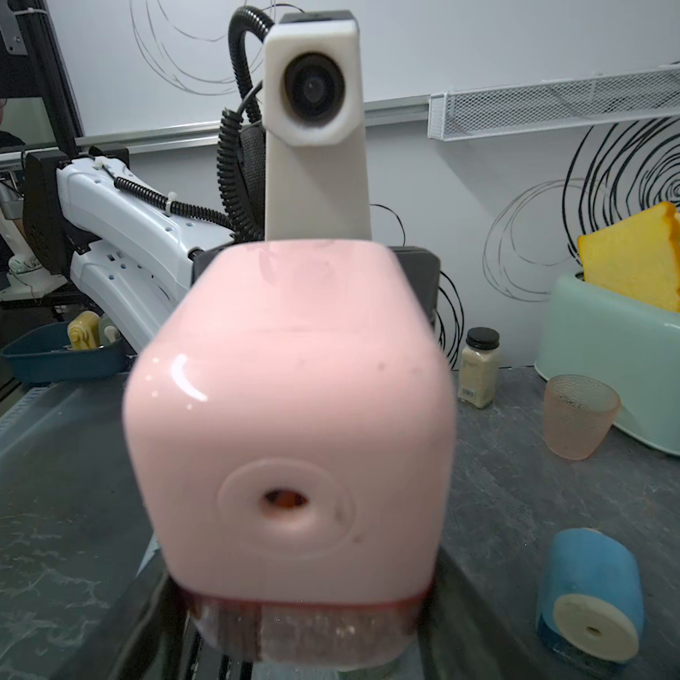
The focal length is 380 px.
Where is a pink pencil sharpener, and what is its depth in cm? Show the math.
Pixel: (290, 400)
Edge pixels: (130, 454), (452, 454)
Size in the image = 452 − 130 = 322 px
Physical size ≈ 4.8 cm
Depth = focal length × physical size / size in the image = 380 × 4.8 / 322 = 5.7 cm
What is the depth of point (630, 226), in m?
0.479
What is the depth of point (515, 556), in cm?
38.0
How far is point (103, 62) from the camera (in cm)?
55.6
